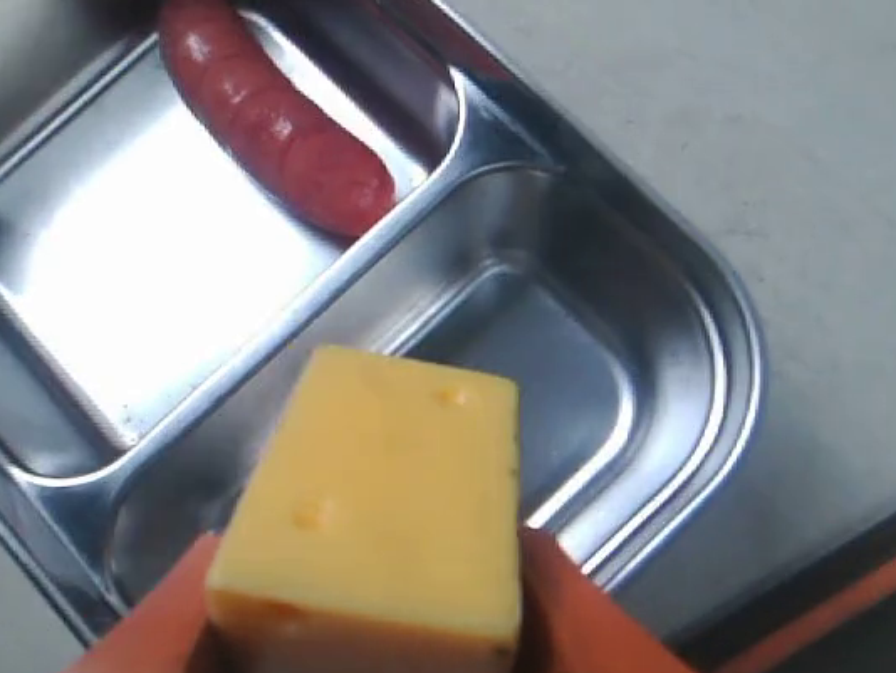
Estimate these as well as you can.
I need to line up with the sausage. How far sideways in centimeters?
2.6 centimetres to the left
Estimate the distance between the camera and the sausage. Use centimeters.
22.2 centimetres
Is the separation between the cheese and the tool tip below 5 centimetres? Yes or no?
yes
